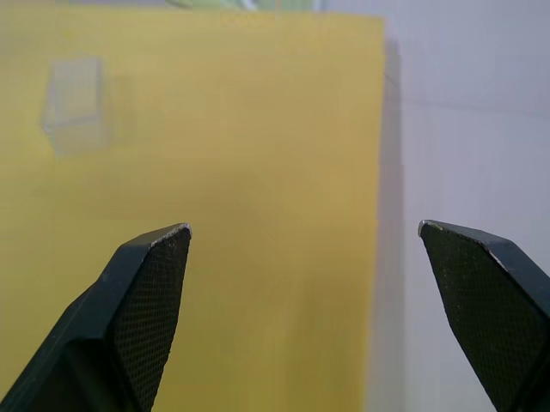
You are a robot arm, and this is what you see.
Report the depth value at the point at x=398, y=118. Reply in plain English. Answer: It's 23.2 centimetres away.
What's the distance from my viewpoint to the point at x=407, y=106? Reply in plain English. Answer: The depth is 23.9 centimetres.
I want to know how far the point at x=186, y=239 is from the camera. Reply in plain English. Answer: 9.8 centimetres from the camera.
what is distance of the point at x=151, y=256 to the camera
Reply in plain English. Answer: I'd estimate 7.3 centimetres.
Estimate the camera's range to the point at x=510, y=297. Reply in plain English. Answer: It's about 6.4 centimetres away.
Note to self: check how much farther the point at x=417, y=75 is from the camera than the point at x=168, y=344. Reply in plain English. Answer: Roughly 18.4 centimetres.
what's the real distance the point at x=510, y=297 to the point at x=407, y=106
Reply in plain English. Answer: Around 20.1 centimetres, point to point.
